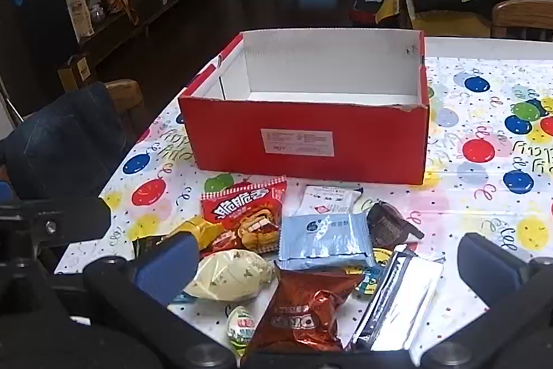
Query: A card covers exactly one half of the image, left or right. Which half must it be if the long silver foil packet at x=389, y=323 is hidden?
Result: Right
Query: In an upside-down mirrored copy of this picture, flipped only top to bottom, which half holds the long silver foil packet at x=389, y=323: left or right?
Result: Right
